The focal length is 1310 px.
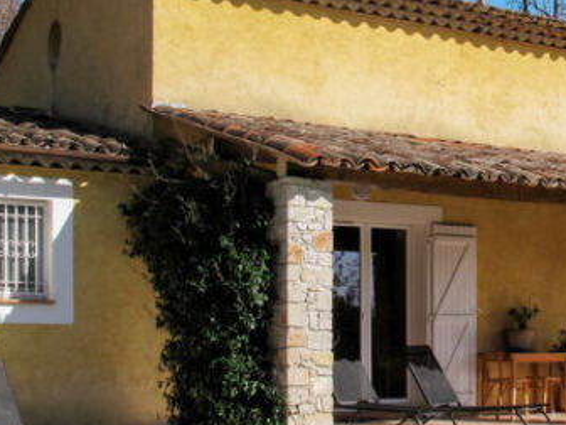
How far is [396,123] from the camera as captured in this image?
14.5 meters

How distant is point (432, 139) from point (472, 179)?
304 cm

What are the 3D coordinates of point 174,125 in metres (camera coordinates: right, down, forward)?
(-1.01, -0.82, 12.47)

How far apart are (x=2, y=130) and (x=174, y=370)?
2794mm

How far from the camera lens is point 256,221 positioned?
1091cm

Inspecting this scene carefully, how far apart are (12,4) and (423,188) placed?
66.9 feet

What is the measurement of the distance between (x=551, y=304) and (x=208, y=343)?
6118 mm

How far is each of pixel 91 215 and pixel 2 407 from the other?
257 centimetres

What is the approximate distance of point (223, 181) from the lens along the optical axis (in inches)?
439

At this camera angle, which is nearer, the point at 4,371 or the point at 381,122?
the point at 4,371

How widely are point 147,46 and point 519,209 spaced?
5.08 meters

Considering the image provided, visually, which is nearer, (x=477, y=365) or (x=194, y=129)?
(x=194, y=129)

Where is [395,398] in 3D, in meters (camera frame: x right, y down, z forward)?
(1.27, 2.10, 14.89)

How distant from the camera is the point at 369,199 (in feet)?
47.5

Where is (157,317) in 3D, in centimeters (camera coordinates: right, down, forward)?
(-110, 93, 1189)

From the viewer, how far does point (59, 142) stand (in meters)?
12.4

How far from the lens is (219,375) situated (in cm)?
1095

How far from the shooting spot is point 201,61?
1330cm

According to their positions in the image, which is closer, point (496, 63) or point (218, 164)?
point (218, 164)

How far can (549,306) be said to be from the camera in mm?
15746

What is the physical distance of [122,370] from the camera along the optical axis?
42.0ft
